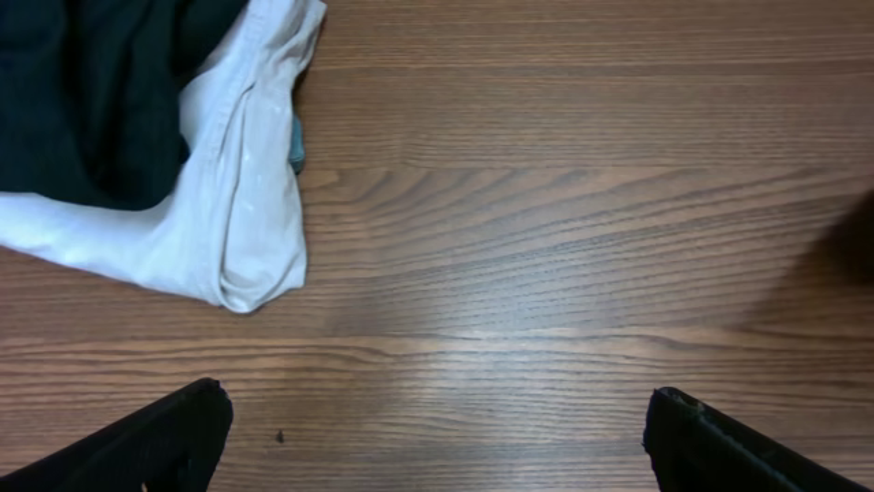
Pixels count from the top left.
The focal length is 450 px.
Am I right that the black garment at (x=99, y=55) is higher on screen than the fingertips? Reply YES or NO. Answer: YES.
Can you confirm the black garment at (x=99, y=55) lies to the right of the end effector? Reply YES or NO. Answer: NO.
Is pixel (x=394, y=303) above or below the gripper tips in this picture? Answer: In the picture, pixel (x=394, y=303) is above the gripper tips.
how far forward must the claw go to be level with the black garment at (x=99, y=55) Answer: Close to 0.171 meters.
